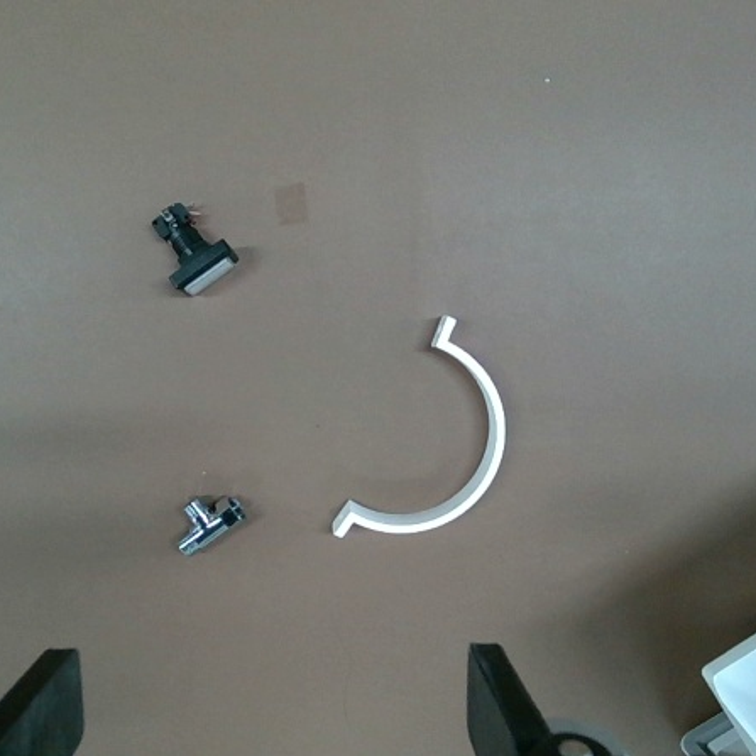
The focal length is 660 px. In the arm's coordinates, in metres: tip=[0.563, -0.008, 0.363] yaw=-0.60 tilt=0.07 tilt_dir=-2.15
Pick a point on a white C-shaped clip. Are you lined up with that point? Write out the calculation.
White C-shaped clip: at (494, 440)
Going straight down, the gripper lands at: (306, 418)
Offset right in the picture ~ 0.149 m
Offset up in the picture ~ -0.019 m
Picture right, in the arm's axes = (cos(yaw), sin(yaw)) = (cos(-0.60), sin(-0.60)) = (0.825, -0.565)
Picture up, in the arm's axes = (-sin(yaw), cos(yaw)) = (0.565, 0.825)
Move = offset right * picture right + offset up * picture up = 0.149 * (0.825, -0.565) + (-0.019) * (0.565, 0.825) = (0.112, -0.100) m
Goal = tip + move = (0.563, -0.008) + (0.112, -0.100) = (0.675, -0.108) m
Length of the move = sqrt(0.112**2 + (-0.100)**2) = 0.150 m
Lined up (within 0.02 m)? 0.150 >= 0.02, so no
